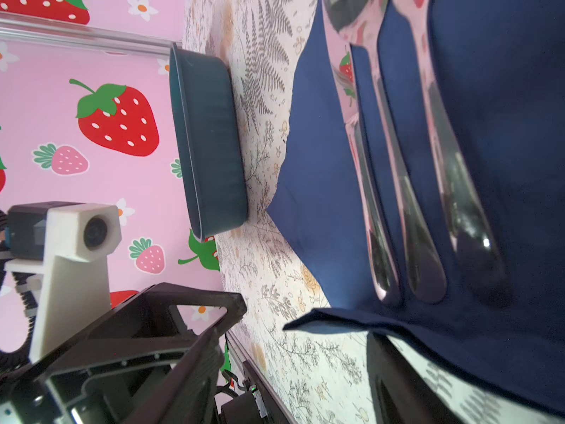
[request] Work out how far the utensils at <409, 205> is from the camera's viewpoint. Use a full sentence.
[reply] In camera coordinates, the utensils at <409, 205> has a depth of 11cm.
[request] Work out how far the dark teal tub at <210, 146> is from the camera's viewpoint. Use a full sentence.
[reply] In camera coordinates, the dark teal tub at <210, 146> has a depth of 29cm.
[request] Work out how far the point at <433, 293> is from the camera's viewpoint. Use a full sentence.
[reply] In camera coordinates, the point at <433, 293> has a depth of 10cm.
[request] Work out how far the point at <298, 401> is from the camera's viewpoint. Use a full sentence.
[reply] In camera coordinates, the point at <298, 401> has a depth of 27cm.
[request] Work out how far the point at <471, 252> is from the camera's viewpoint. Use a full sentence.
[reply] In camera coordinates, the point at <471, 252> has a depth of 9cm.
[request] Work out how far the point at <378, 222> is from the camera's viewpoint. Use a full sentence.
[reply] In camera coordinates, the point at <378, 222> has a depth of 12cm.
